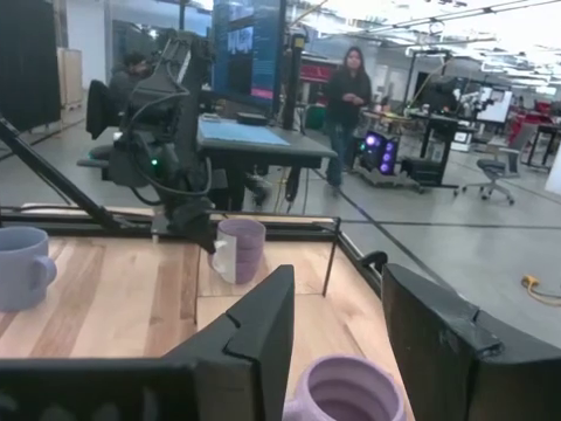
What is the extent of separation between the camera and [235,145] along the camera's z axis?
1181 mm

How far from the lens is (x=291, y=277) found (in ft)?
0.314

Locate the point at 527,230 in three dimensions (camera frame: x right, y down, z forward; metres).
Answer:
(2.506, 0.207, 3.679)

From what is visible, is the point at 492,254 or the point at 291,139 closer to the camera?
the point at 291,139

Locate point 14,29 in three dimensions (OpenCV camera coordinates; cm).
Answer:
(-258.9, -176.2, 382.1)

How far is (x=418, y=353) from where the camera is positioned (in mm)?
78

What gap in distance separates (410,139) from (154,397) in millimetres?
5189

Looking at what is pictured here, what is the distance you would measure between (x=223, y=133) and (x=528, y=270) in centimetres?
272.0

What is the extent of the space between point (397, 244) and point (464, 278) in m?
0.590

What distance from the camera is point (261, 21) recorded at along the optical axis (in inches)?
41.56

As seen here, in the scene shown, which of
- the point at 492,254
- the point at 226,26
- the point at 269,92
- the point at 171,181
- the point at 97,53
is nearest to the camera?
the point at 171,181

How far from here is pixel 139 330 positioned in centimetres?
53.6

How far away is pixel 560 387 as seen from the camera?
0.040 m

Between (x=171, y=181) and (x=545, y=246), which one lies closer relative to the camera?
(x=171, y=181)

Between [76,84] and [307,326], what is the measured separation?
5381mm

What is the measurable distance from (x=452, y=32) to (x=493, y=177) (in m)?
2.055

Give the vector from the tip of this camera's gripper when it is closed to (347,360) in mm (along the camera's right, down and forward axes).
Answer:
(40, 107, 207)

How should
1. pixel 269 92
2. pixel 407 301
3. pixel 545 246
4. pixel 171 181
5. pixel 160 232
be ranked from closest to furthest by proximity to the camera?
pixel 407 301 < pixel 171 181 < pixel 160 232 < pixel 269 92 < pixel 545 246

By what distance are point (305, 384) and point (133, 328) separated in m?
0.342

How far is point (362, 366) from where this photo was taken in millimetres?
314

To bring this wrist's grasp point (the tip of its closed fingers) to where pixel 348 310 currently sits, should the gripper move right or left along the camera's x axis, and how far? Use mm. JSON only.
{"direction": "right", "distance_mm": 101}

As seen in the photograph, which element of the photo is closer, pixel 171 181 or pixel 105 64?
pixel 171 181

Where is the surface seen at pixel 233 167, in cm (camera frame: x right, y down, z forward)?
(-14.6, -13.3, 119.7)

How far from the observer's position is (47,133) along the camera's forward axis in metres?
4.519

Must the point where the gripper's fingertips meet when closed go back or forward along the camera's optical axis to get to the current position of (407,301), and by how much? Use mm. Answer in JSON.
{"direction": "back", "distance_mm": 25}

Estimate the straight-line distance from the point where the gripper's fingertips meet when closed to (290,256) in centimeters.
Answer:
70.4

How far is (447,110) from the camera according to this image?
4417mm
